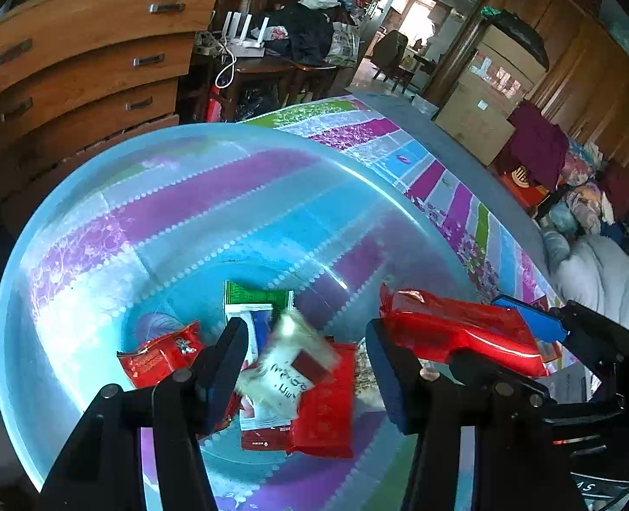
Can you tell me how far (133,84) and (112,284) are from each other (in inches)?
29.84

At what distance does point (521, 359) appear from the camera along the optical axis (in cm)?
8.9

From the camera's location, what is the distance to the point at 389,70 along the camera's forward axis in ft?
10.227

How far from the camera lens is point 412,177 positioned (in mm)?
557

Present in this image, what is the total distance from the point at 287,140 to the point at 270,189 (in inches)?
4.29

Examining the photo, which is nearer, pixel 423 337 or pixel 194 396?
pixel 194 396

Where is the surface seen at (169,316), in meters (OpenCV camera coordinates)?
(-0.131, 0.056, 0.209)

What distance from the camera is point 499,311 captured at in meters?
0.117

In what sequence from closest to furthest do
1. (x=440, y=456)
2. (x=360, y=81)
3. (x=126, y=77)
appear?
1. (x=440, y=456)
2. (x=126, y=77)
3. (x=360, y=81)

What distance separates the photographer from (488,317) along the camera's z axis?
4.36 inches

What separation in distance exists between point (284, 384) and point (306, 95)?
1.704 m

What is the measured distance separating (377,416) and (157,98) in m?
1.076

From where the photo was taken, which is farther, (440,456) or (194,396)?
(194,396)

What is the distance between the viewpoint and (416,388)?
0.070 meters

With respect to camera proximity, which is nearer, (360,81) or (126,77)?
(126,77)

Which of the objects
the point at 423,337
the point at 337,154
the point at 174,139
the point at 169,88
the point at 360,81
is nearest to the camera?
the point at 423,337

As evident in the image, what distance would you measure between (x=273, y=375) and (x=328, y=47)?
1.786 meters

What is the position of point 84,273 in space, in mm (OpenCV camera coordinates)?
(-221, 17, 182)

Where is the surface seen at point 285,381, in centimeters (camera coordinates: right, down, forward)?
(-2.1, 9.3, 17.9)

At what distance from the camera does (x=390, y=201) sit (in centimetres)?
25.7

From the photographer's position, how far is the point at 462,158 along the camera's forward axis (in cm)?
87.7

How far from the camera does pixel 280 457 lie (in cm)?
17.5

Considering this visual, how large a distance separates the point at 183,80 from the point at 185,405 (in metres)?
1.302
